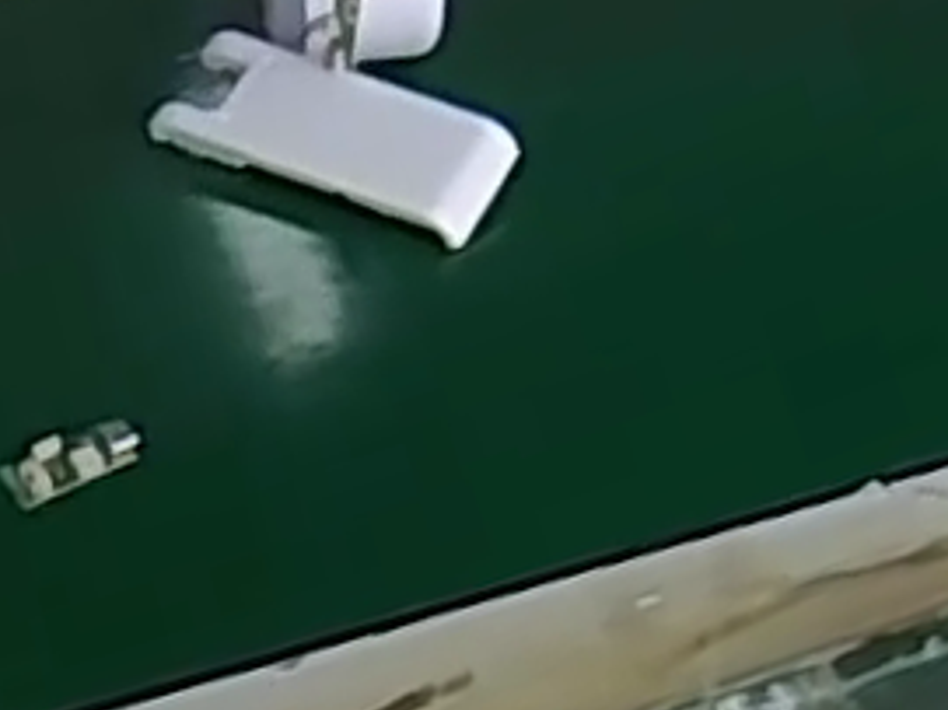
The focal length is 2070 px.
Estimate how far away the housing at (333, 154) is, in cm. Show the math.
Endpoints: (171, 98), (489, 213)
Physical size ≈ 9.9 cm
Apparent size = sqrt((489 - 171)^2 + (213 - 98)^2) = 338 px
Distance from the camera = focal length * physical size / apparent size = 2070 * 9.9 / 338 = 60.6 cm
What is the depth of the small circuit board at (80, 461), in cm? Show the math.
Endpoints: (6, 493), (140, 430)
Physical size ≈ 3.6 cm
Apparent size = sqrt((140 - 6)^2 + (493 - 430)^2) = 148 px
Distance from the camera = focal length * physical size / apparent size = 2070 * 3.6 / 148 = 50.4 cm
